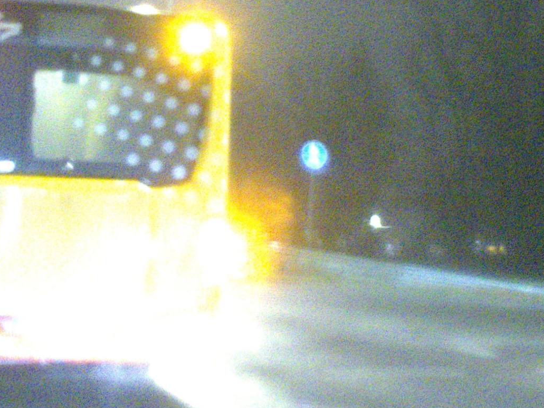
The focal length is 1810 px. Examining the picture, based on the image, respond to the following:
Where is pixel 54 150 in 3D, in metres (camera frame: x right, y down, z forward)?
(-1.55, -0.38, 12.86)

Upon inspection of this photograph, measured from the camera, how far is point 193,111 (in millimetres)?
13138

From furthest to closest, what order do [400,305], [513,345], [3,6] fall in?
[400,305]
[513,345]
[3,6]

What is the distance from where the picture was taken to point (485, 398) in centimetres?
1541

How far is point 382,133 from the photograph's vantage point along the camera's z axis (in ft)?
137

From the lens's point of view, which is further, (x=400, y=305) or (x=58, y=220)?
(x=400, y=305)

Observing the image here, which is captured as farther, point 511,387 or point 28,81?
point 511,387

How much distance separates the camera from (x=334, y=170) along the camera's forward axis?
41764mm

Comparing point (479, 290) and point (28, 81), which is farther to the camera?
point (479, 290)

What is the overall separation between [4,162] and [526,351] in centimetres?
988

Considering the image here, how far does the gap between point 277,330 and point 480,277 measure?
17.9 metres

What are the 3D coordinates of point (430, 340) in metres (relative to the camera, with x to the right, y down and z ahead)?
(1.90, 1.62, 21.64)

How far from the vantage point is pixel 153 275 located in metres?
13.0

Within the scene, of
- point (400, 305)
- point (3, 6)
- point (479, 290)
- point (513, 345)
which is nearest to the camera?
point (3, 6)

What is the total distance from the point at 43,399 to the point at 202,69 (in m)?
2.63

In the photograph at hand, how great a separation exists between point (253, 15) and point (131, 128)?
120 cm

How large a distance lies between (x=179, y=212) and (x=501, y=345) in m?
9.16

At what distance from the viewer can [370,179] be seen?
137ft

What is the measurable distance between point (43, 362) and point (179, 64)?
234cm

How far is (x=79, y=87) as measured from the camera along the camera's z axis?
42.1 feet

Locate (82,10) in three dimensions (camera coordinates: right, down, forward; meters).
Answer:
(-1.35, -1.37, 12.90)

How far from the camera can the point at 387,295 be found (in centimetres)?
3025

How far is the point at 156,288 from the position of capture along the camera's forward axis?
13047 mm
